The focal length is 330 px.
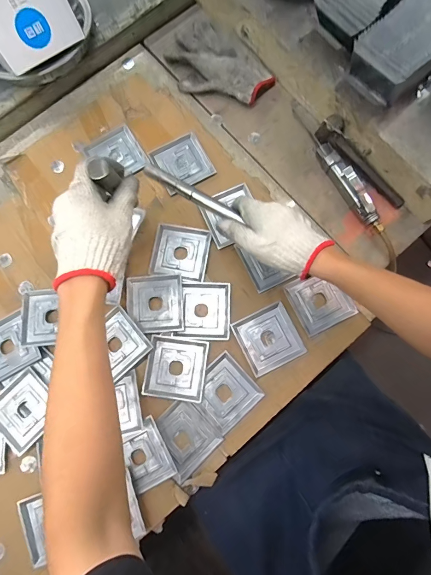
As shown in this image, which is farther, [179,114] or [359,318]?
[179,114]

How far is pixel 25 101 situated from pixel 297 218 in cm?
51.7

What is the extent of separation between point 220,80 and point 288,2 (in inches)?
5.90

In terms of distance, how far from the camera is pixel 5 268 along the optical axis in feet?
1.759

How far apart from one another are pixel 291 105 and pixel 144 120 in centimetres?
26.8

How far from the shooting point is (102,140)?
0.572m

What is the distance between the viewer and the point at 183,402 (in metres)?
0.493

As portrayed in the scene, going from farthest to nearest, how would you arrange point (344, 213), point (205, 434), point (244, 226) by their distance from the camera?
point (344, 213) > point (205, 434) > point (244, 226)

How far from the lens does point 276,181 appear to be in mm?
563

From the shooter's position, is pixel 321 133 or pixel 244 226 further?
pixel 321 133

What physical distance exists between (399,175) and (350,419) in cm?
38.9

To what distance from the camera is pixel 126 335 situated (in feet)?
1.651

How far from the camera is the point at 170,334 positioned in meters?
0.507

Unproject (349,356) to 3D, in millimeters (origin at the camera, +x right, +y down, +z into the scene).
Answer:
(239, 123, 582)

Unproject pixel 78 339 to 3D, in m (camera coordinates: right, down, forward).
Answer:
(-0.130, 0.050, 0.311)

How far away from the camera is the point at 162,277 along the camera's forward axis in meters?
0.525

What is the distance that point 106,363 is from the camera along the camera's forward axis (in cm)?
32.9

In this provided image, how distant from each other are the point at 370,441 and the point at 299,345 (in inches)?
6.65

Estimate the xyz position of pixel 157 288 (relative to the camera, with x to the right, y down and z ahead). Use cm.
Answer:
(-9.3, 0.1, 52.0)

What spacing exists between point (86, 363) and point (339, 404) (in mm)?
399

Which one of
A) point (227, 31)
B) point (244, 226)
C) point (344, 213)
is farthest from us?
point (227, 31)

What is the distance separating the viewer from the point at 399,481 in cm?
42.3
